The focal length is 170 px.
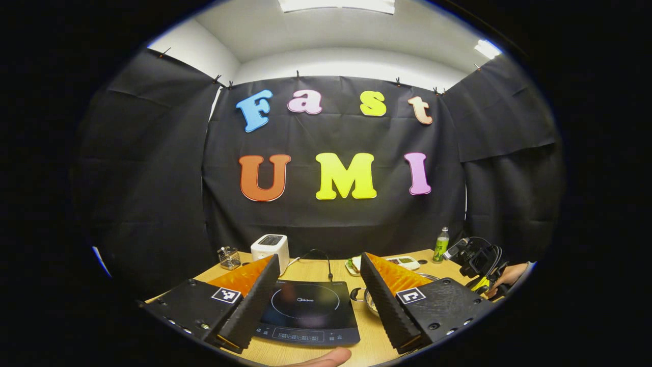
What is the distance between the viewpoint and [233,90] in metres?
0.966

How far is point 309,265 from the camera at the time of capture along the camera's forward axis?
2.267 feet

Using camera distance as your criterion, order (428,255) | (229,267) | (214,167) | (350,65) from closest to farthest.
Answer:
1. (229,267)
2. (428,255)
3. (214,167)
4. (350,65)

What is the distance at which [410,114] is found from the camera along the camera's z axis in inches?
38.61

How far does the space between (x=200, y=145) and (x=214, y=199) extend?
40.9 centimetres

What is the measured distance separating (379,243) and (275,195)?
66.4 centimetres

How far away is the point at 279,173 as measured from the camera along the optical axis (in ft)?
2.909

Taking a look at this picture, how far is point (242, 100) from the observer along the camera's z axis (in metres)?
0.950

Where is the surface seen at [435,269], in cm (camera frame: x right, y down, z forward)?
(49.3, 42.6, 51.2)

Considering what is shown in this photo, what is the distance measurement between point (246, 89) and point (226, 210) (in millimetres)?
1037

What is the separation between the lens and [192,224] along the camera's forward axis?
2.197ft

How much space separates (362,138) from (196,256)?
4.255ft

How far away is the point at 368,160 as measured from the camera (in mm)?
934

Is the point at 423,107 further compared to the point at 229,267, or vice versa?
the point at 423,107

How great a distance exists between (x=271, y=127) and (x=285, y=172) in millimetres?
356

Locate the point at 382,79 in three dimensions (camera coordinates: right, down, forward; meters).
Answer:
(0.503, -1.059, 1.083)

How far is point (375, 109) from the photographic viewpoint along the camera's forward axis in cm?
98.7

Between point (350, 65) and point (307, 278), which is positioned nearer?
point (307, 278)

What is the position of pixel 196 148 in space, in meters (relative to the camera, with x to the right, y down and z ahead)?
(-0.810, -0.264, 0.762)

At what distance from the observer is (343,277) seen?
1.909 feet

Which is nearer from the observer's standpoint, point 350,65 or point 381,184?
point 381,184

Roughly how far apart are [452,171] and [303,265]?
3.797 feet

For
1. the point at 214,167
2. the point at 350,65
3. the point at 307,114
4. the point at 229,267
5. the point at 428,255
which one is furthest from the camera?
the point at 350,65
